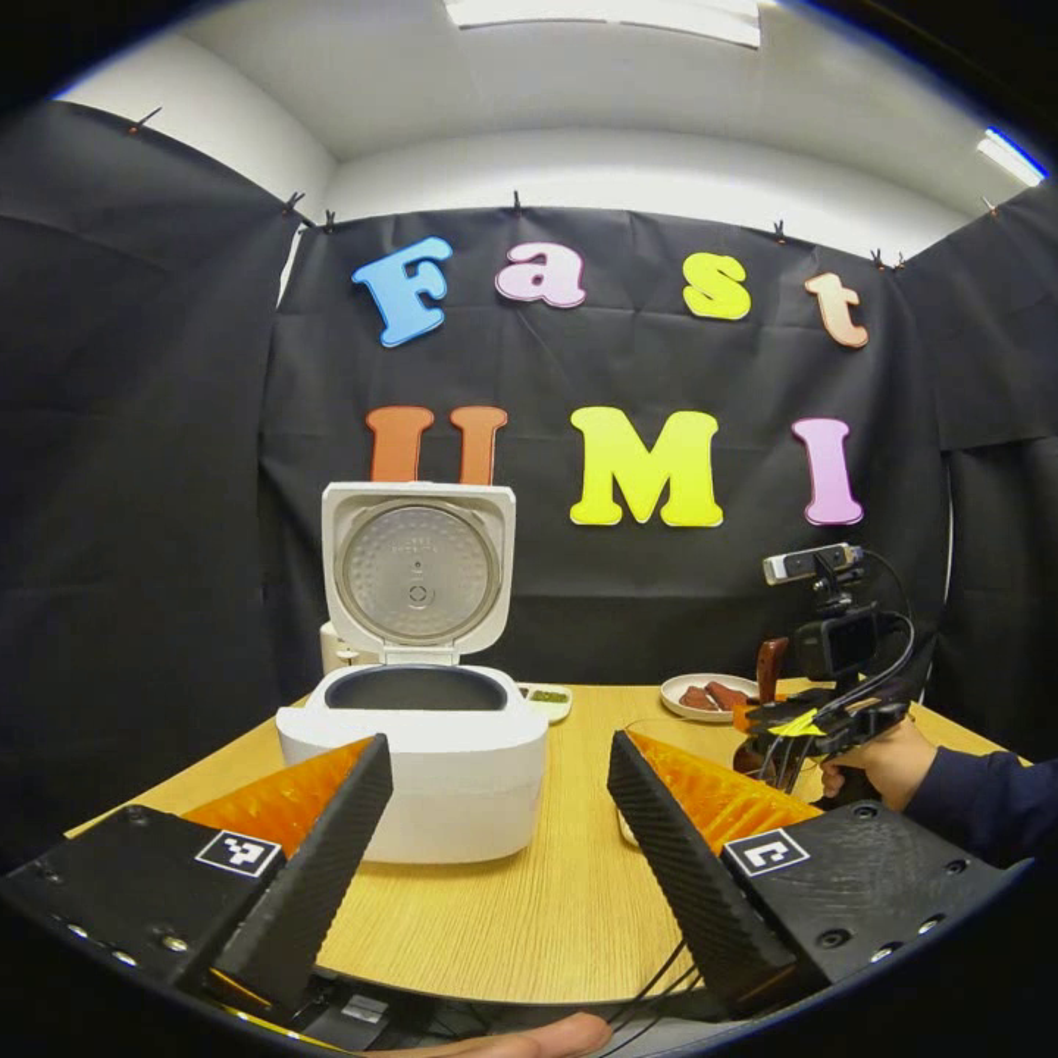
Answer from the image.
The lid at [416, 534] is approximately 221 mm in width.
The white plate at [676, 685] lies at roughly 772 mm from the camera.
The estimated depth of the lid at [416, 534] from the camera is 529 mm.
